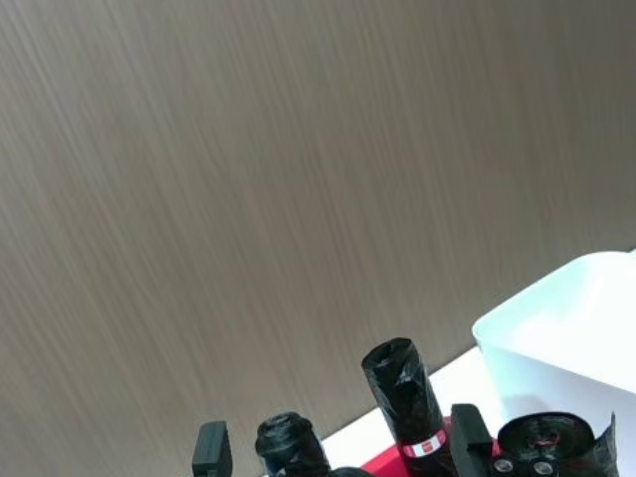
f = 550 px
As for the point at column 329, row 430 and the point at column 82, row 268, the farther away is the point at column 329, row 430.
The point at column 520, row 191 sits 69.0 centimetres from the camera.
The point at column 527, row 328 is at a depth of 53.2 centimetres.
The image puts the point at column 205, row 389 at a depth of 53.9 centimetres.
